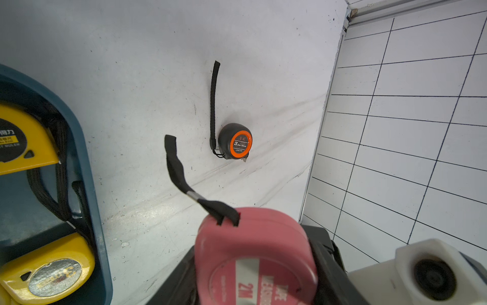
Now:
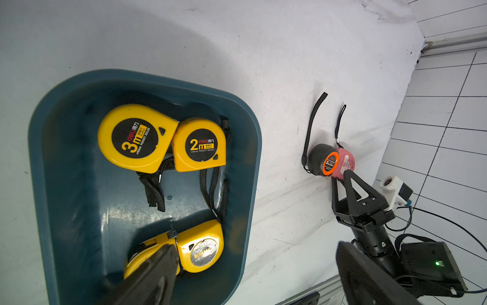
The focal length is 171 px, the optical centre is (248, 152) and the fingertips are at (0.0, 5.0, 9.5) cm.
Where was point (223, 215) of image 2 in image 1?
[88, 225]
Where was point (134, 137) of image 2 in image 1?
out of view
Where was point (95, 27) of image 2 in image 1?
out of view
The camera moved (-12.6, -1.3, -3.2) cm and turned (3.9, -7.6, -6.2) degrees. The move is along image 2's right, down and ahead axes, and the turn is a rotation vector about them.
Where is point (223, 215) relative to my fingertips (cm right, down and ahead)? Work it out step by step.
Match in image 1: (88, 225)
Lens distortion: small
With the camera's turn undone = (88, 225) rotated by (-3.9, 7.6, 6.2) degrees = (116, 215)
Shift in x = 116 - 223 = -107 px
Pixels from centre = 116 - 248 = -132 px
Depth = (focal length × move right - pixels from centre × move ahead) / shift = (171 × (-12.6) - (-132) × (-3.2)) / (-107) = (-2154.6 - 422.4) / (-107) = -2577 / (-107) = 24.1 cm
Right of the camera ≈ -3.6 cm
Down from the camera ≈ 8.3 cm
From the fingertips = (right, down, depth) - fingertips = (-3.6, 8.3, 24.1) - (0.0, 5.0, 9.5) = (-3.6, 3.3, 14.6) cm
Between the fingers? no
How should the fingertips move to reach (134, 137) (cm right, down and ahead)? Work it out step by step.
Match in image 1: out of view, so can't triangulate
Depth by eye ≈ 15.0 cm
Right of the camera = (x - centre x) × depth / focal length = (134 - 248) × 15.0 / 171 = -10.0 cm
Down from the camera = (y - centre y) × depth / focal length = (137 - 152) × 15.0 / 171 = -1.3 cm
From the fingertips = (right, down, depth) - fingertips = (-10.0, -1.3, 15.0) - (0.0, 5.0, 9.5) = (-10.0, -6.3, 5.5) cm
Between the fingers? no
